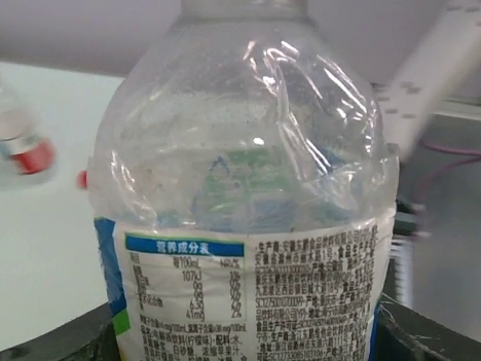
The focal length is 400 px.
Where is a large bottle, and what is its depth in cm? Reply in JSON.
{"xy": [245, 167], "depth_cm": 7.6}
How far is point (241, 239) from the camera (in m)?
0.073
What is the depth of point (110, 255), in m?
0.080
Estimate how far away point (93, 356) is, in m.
0.082
